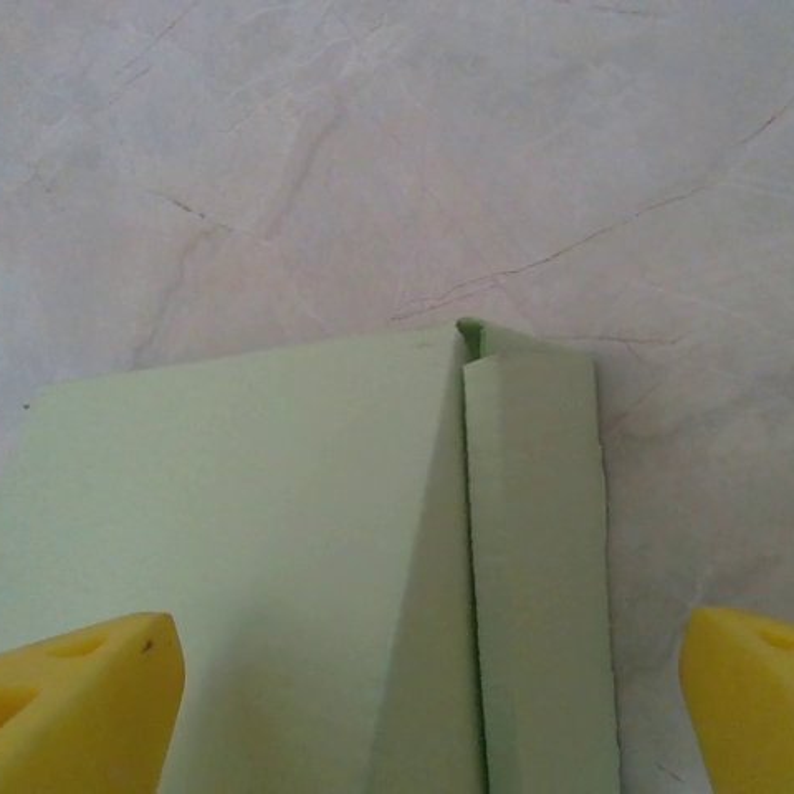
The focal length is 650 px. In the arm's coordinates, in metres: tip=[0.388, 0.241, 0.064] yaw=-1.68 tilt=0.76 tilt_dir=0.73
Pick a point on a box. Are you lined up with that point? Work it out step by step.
Box: pixel (245, 545)
Where the gripper would land if it went straight down: (429, 644)
Error right in the picture ≈ -0.032 m
Error up in the picture ≈ 0.012 m
Picture right, in the arm's axes = (cos(yaw), sin(yaw)) = (cos(-1.68), sin(-1.68)) = (-0.109, -0.994)
Picture up, in the arm's axes = (-sin(yaw), cos(yaw)) = (0.994, -0.109)
Move = error right · picture right + error up · picture up = -0.032 · (-0.109, -0.994) + 0.012 · (0.994, -0.109) = (0.015, 0.031) m
Goal = tip + move = (0.388, 0.241) + (0.015, 0.031) = (0.403, 0.272) m
Distance to move = √(0.015² + 0.031²) = 0.034 m
Lined up (within 0.02 m)? 0.034 ≥ 0.02, so no
